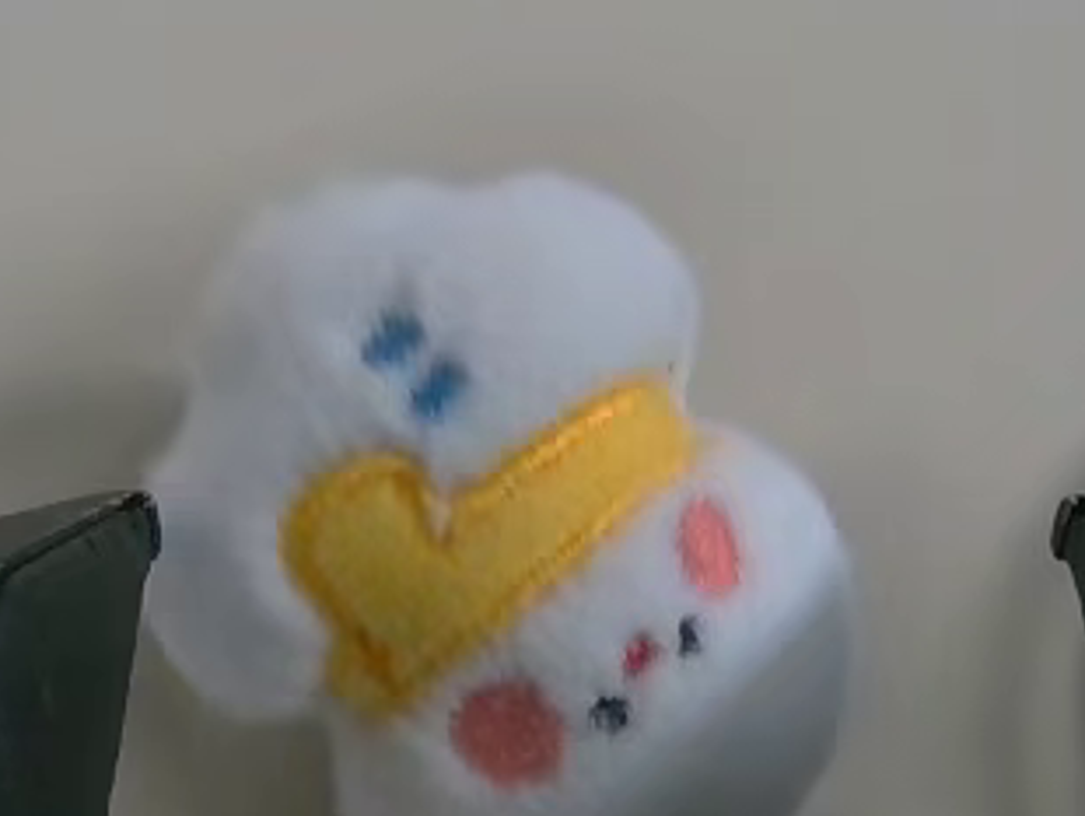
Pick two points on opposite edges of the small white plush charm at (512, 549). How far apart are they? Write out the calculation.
True size ≈ 4.7 cm
Edge pixels: (236, 711), (723, 427)
Size in pixels = √((723 - 236)² + (711 - 427)²) = 564 px
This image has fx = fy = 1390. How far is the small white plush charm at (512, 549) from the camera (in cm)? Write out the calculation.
Depth = focal length × true size / size in pixels = 1390 × 4.7 / 564 = 11.6 cm
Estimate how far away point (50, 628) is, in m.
0.08
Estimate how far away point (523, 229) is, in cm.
11.5
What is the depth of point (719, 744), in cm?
10.8
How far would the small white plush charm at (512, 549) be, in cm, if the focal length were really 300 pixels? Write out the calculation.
Depth = focal length × true size / size in pixels = 300 × 4.7 / 564 = 2.5 cm
